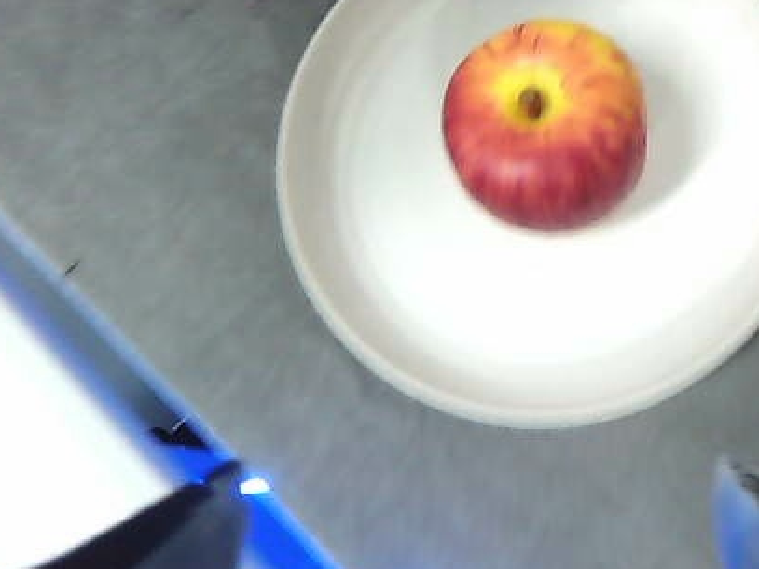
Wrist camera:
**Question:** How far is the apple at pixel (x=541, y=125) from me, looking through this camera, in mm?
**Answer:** I'd say 269 mm.

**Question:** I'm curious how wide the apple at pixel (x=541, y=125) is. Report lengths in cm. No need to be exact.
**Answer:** Roughly 7 cm.

